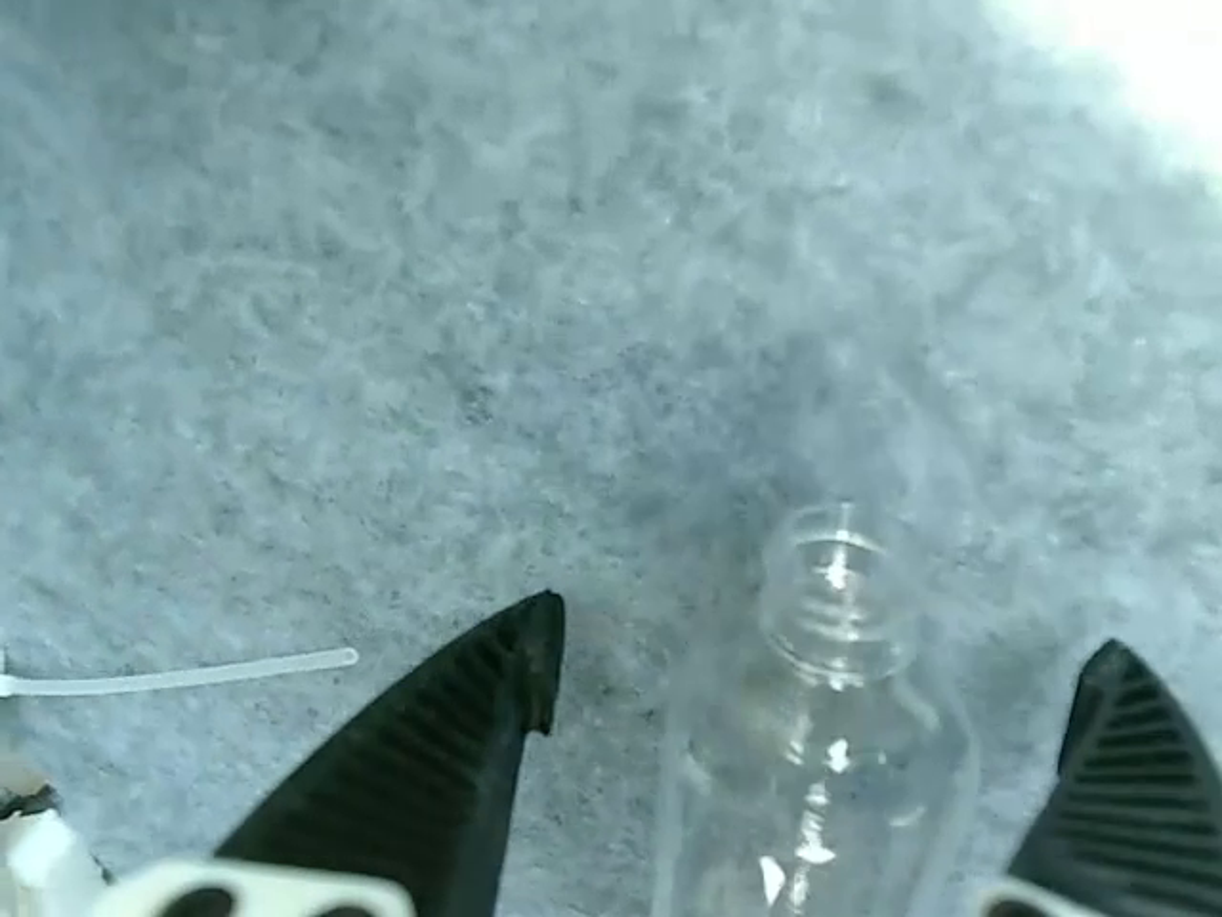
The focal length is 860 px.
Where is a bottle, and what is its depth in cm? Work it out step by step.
Pixel: (821, 763)
Endpoints: (669, 709), (959, 709)
Apparent size = 959 - 669 = 290 px
Real size ≈ 4.7 cm
Distance from the camera = focal length * real size / apparent size = 860 * 4.7 / 290 = 13.9 cm
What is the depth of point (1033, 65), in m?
0.093
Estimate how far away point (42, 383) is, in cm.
14.2
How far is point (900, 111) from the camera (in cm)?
9.7
